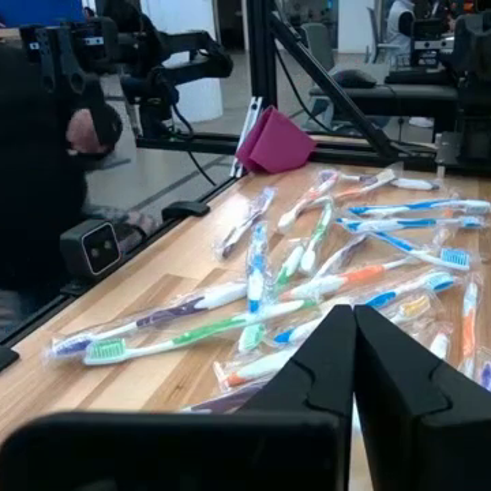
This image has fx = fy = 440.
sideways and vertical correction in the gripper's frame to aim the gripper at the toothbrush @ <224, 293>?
It's 9.1 cm left and 12.7 cm down in the gripper's frame.

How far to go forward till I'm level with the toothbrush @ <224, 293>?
27.0 cm or so.

